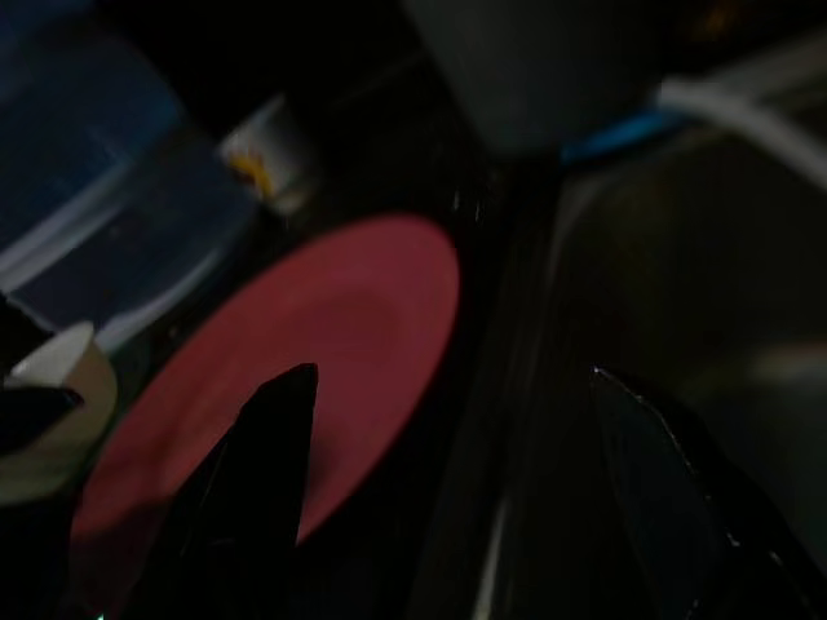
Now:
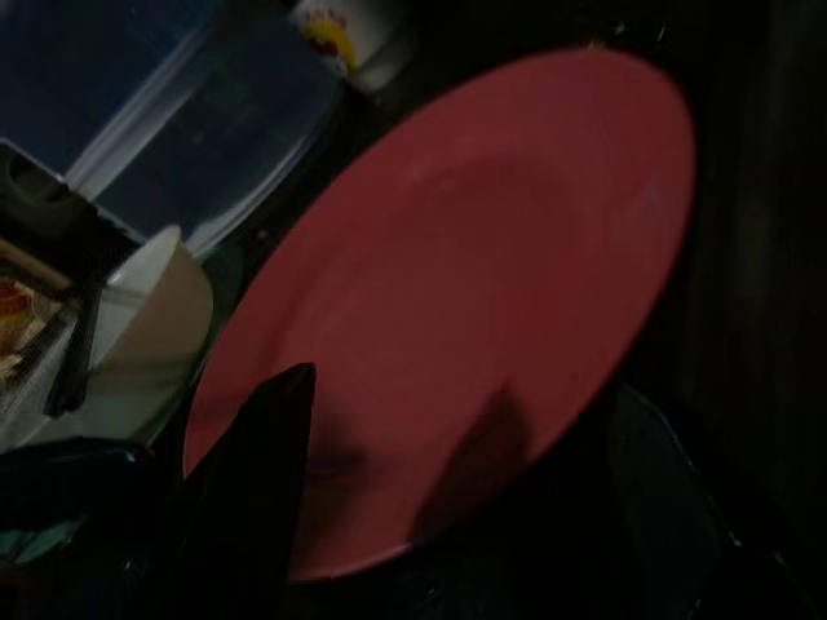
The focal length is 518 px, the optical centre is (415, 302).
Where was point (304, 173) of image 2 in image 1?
[217, 279]
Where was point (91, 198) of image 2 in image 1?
[6, 289]
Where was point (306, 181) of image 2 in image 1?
[218, 286]
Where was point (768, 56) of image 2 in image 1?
[547, 233]
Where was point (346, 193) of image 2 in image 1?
[246, 305]
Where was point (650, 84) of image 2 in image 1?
[444, 258]
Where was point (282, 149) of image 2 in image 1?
[199, 257]
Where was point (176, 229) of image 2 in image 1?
[89, 324]
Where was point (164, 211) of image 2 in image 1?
[79, 304]
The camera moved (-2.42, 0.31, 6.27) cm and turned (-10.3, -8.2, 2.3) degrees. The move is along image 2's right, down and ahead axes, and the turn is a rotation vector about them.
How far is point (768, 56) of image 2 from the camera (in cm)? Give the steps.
In image 1: (547, 233)
Lens distortion: small
Without the rotation = (547, 233) rotated by (10.3, 8.2, -2.3) degrees = (632, 121)
Shift in x = 632 - 768 = -136 px
Pixels from centre = 632 - 415 = 217 px
Depth = (focal length * move right - pixels from centre * move ahead) / shift = (518 * (-2.42) - 217 * 6.27) / (-136) = (-1253.56 - 1360.59) / (-136) = -2614.15 / (-136) = 19.2 cm
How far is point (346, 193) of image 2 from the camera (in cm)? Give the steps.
In image 1: (246, 305)
Lens distortion: small
Without the rotation = (246, 305) rotated by (10.3, 8.2, -2.3) degrees = (322, 218)
Shift in y = 218 - 193 = 25 px
Pixels from centre = 218 - 302 = -84 px
Depth = (focal length * move down - pixels from centre * move ahead) / shift = (518 * 0.31 - (-84) * 6.27) / 25 = (160.58 - (-526.68)) / 25 = 687.26 / 25 = 27.5 cm
